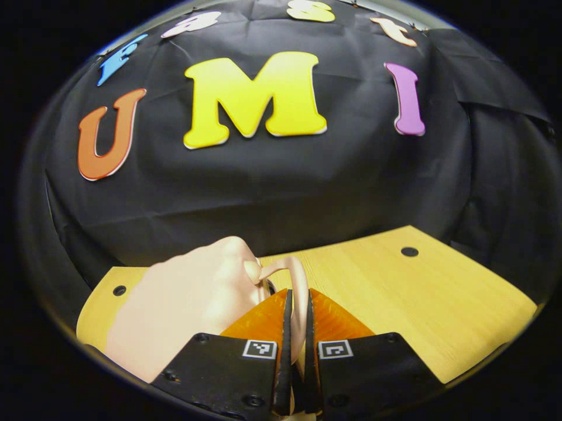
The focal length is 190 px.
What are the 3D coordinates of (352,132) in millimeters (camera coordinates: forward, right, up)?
(395, 171, 221)

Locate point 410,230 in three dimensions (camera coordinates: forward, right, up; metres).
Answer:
(0.505, 0.426, -0.074)

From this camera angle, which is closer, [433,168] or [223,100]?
[223,100]

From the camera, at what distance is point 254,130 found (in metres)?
0.374

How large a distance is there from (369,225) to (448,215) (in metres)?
0.400

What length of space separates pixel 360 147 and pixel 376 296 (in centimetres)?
39.4

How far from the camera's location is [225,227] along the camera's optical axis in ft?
1.443

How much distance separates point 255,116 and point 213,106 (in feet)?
0.346

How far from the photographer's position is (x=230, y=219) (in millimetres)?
434

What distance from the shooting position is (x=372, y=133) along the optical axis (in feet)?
1.307

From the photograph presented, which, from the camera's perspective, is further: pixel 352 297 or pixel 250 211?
pixel 250 211

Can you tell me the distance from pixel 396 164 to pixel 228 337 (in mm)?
552

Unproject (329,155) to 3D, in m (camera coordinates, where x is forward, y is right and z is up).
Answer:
(0.408, 0.111, 0.149)

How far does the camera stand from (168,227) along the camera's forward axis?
0.420 metres

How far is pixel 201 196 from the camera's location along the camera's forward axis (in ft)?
1.328

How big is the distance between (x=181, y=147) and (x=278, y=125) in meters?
0.232

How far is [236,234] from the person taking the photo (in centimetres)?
45.1

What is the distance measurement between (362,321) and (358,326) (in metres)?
0.244

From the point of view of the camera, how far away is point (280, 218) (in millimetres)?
448

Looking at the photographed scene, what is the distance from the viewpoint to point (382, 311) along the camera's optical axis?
25.3 centimetres
